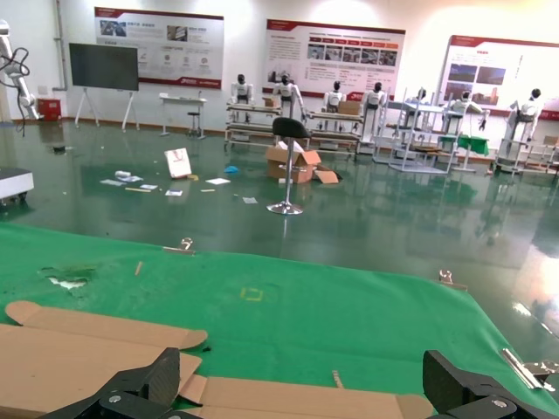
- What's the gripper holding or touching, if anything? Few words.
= Nothing held between the jaws
- Check if the point at 303,155 is closer to camera than the point at 465,91. Yes or no?
= Yes.
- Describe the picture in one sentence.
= A robot's view over a green-covered surface with brown cardboard on it, looking out at a large room with a shiny green floor, a black stool, scattered papers, a dark screen on a stand, and a row of robots under wall posters.
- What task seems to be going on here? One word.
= Unclear
- how about the point at 547,331, is it farther than 0.93 metres from the camera
Yes or no?
= Yes.
- Is the point at 403,41 at less than 2 metres from the camera? Yes or no?
= No.
- Looking at this photo, what's the depth of the spot at pixel 288,397 (metres)?
= 0.41
